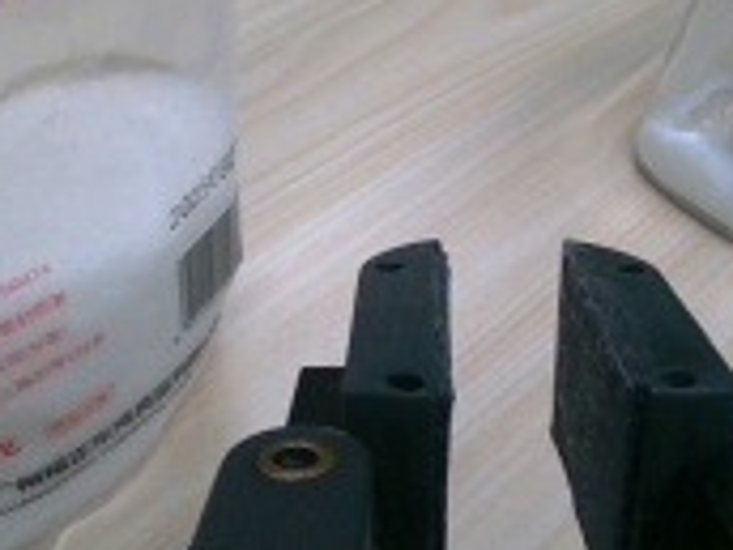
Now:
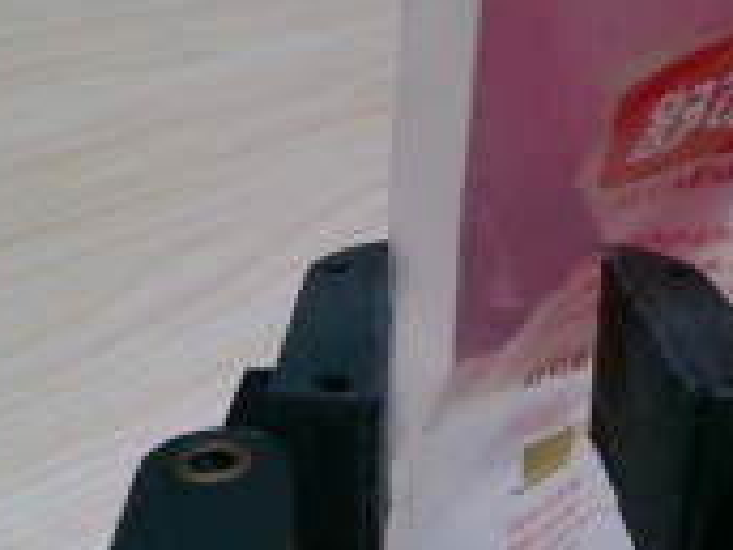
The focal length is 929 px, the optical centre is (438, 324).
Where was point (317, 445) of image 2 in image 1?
on the gripper
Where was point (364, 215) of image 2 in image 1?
out of view
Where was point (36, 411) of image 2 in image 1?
out of view
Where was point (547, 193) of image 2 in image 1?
out of view
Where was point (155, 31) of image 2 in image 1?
out of view
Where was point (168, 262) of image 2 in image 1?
out of view
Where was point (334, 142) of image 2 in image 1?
out of view
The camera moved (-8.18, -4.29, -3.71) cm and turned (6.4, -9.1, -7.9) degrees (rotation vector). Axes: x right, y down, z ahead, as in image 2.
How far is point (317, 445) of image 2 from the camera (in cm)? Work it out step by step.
Match in image 1: it moves with the camera, so can't triangulate
Estimated depth ~ 8.1 cm
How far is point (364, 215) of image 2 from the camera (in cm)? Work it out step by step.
Match in image 1: out of view, so can't triangulate
Estimated depth ~ 34.2 cm
